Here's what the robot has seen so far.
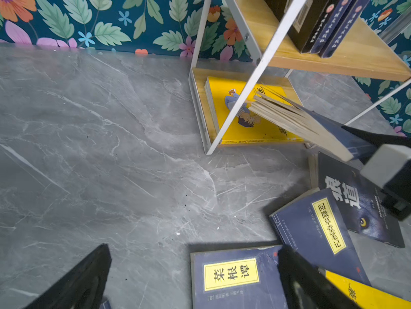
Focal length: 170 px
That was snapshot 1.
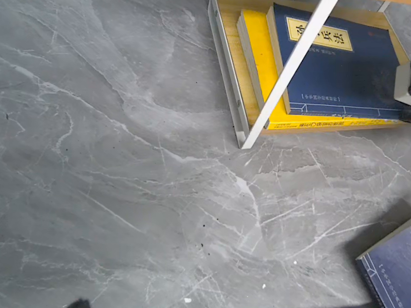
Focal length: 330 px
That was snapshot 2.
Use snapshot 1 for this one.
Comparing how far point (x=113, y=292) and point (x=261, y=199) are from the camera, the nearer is point (x=113, y=292).
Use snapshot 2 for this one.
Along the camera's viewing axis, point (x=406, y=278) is 12 inches out.
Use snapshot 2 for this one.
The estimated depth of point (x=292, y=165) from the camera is 14 inches.
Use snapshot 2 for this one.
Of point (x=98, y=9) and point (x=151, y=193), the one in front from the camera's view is point (x=151, y=193).
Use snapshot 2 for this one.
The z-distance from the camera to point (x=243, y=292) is 12 inches.
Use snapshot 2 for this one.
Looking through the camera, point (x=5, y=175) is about 12 inches away.
